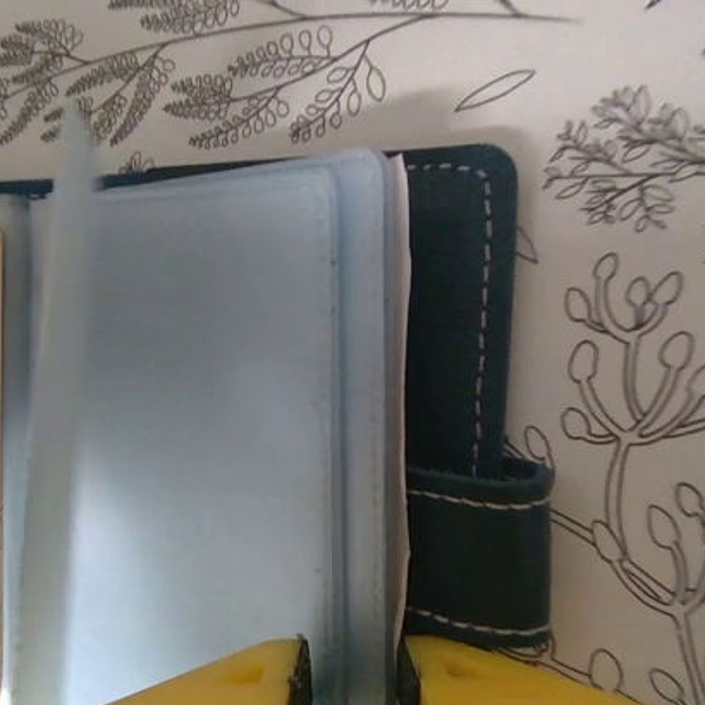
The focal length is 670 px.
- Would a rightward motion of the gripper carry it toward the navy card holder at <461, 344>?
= yes
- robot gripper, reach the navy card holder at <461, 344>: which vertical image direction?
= up
